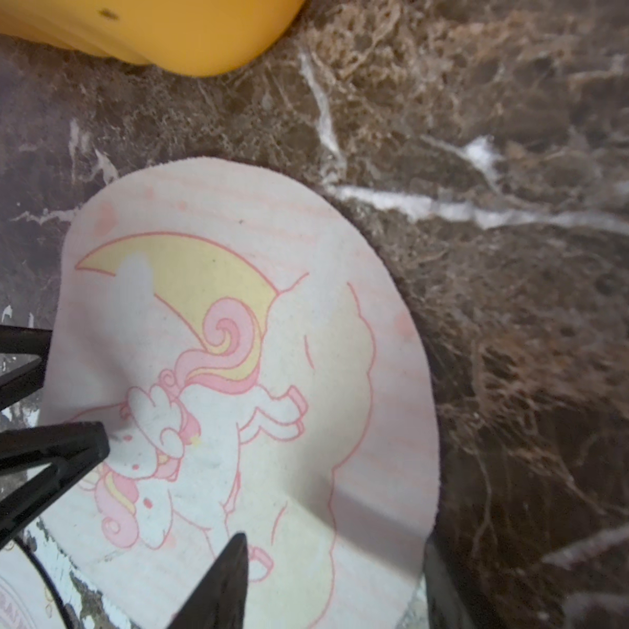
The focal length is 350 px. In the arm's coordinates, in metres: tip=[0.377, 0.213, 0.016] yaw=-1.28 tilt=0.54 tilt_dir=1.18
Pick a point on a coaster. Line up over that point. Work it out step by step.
Coaster: at (237, 344)
Going straight down, the gripper lands at: (365, 495)
Offset right in the picture ≈ -0.048 m
Offset up in the picture ≈ 0.037 m
Picture right, in the arm's axes = (cos(yaw), sin(yaw)) = (cos(-1.28), sin(-1.28)) = (0.287, -0.958)
Picture up, in the arm's axes = (-sin(yaw), cos(yaw)) = (0.958, 0.287)
Move = offset right * picture right + offset up * picture up = -0.048 * (0.287, -0.958) + 0.037 * (0.958, 0.287) = (0.022, 0.057) m
New position = tip + move = (0.377, 0.213) + (0.022, 0.057) = (0.399, 0.270) m
Distance to move = sqrt(0.022^2 + 0.057^2) = 0.061 m
Already lined up (within 0.02 m)? 0.061 >= 0.02, so no
